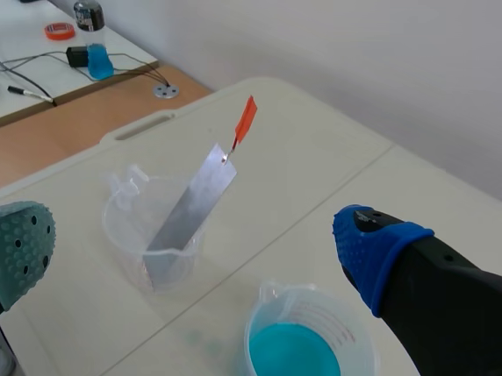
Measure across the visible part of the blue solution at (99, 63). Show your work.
Physical span: about 9.0 cm
Opposite edges: (95, 44), (102, 78)
Apparent span = sqrt((102 - 95)^2 + (78 - 44)^2) = 35 px
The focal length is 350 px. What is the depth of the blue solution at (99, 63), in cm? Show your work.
Distance from the camera = focal length * physical span / apparent span = 350 * 9.0 / 35 = 90.0 cm
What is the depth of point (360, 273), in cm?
10.0
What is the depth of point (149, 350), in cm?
30.8
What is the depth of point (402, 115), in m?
0.628
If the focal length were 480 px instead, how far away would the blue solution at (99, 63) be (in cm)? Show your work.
Distance from the camera = focal length * physical span / apparent span = 480 * 9.0 / 35 = 123.4 cm
